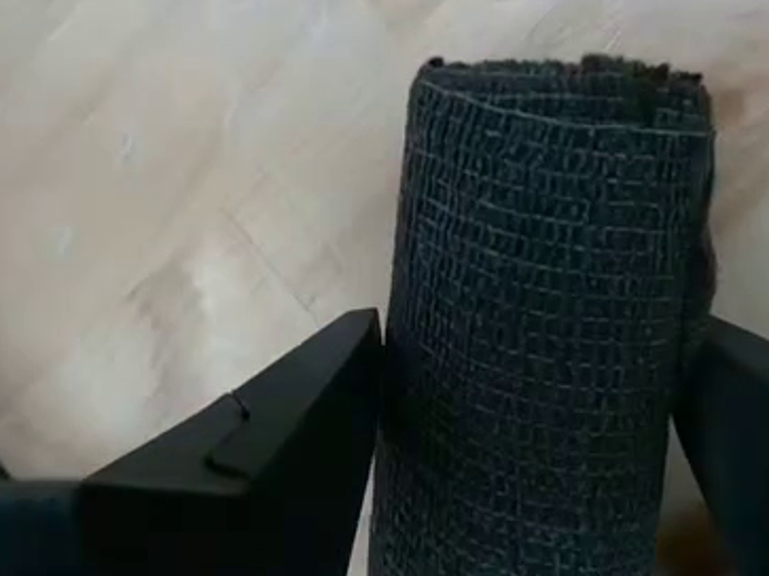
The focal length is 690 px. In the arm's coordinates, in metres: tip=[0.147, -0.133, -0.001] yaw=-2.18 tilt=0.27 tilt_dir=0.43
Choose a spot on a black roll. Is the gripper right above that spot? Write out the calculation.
Black roll: pixel (549, 308)
Going straight down, the gripper lands at: (522, 327)
Offset right in the picture ≈ 0.007 m
Offset up in the picture ≈ 0.012 m
Picture right, in the arm's axes = (cos(yaw), sin(yaw)) = (cos(-2.18), sin(-2.18)) = (-0.572, -0.820)
Picture up, in the arm's axes = (-sin(yaw), cos(yaw)) = (0.820, -0.572)
Move = offset right × picture right + offset up × picture up = 0.007 × (-0.572, -0.820) + 0.012 × (0.820, -0.572) = (0.006, -0.013) m
Target = tip + move = (0.147, -0.133) + (0.006, -0.013) = (0.153, -0.146) m
Distance to move = √(0.006² + (-0.013)²) = 0.014 m
Lined up (within 0.02 m)? 0.014 < 0.02, so yes
